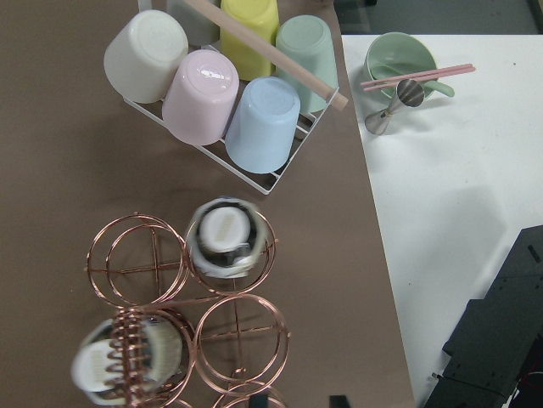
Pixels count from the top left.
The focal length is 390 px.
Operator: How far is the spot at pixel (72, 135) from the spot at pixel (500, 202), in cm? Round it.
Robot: 72 cm
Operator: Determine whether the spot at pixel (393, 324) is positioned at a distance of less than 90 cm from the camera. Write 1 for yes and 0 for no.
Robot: 1
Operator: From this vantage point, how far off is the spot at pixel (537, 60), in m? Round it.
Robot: 0.83 m
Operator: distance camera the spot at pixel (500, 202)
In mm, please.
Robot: 730 mm
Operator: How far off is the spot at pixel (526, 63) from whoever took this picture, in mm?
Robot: 824 mm
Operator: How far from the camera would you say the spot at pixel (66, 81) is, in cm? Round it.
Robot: 51 cm
